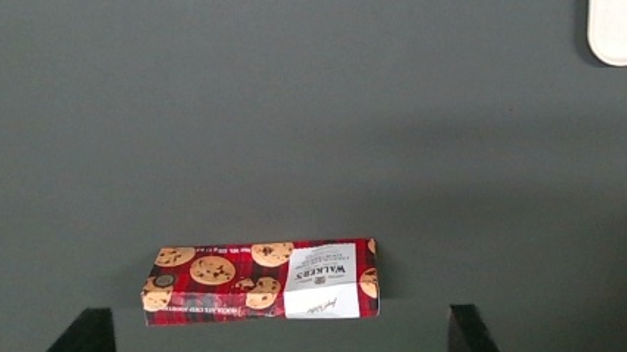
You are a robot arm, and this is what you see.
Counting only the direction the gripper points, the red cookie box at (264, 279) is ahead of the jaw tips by 0.402 metres.
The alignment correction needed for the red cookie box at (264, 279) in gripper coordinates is 0.043 metres left and 0.175 metres down.
